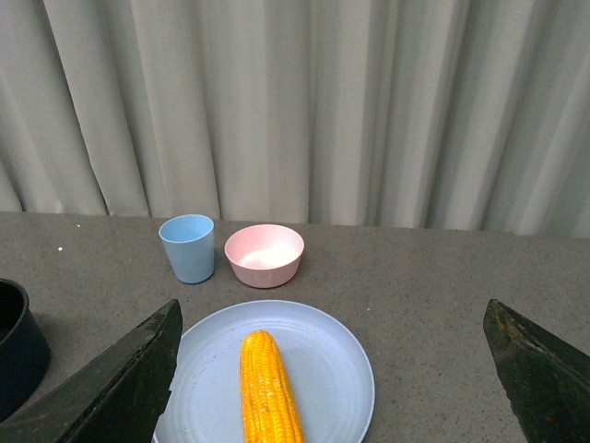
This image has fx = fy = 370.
Query: alignment move for the corn at (269, 408)? No need to be exact.
Result: Shift 31 millimetres left and 233 millimetres down.
Query: How far forward along the approach axis does the corn at (269, 408) sit relative to the gripper's fingertips? No need to be exact.
Result: About 124 millimetres along the axis.
